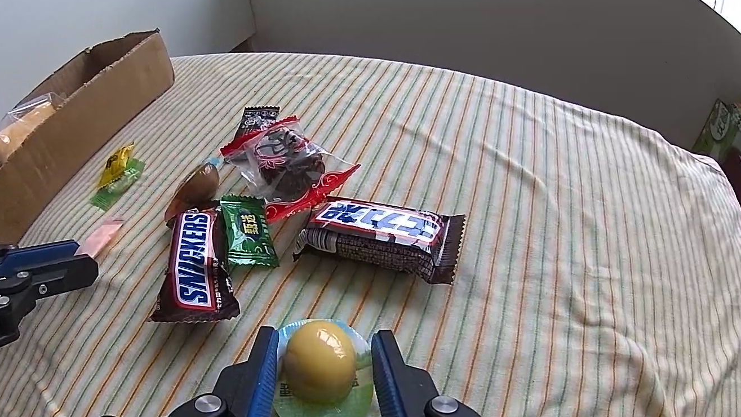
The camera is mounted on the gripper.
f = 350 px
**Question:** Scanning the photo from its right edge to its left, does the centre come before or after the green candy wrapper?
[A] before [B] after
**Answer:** [A]

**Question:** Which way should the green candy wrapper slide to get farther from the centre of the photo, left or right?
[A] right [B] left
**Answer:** [B]

